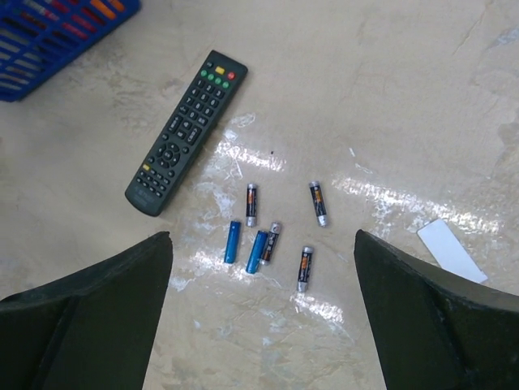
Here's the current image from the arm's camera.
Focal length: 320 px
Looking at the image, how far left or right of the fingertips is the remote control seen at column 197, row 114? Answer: Left: 7 cm.
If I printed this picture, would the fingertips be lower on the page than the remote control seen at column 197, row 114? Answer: Yes.
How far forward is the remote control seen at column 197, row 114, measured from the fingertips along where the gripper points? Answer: 20 cm.
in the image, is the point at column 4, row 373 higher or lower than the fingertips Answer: Lower.
